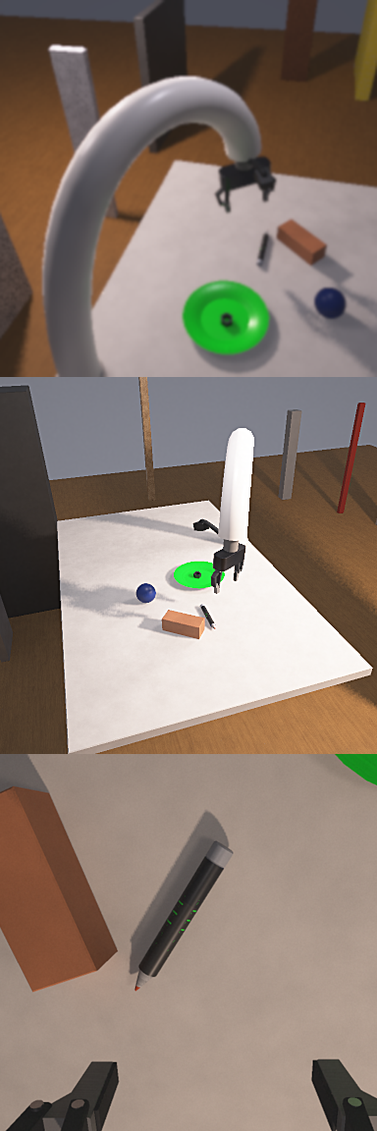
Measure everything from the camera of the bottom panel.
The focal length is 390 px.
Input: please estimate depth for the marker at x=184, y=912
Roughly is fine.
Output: Roughly 26cm
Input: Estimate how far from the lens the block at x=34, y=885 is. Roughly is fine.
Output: Roughly 24cm
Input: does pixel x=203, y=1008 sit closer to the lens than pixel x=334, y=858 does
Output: No
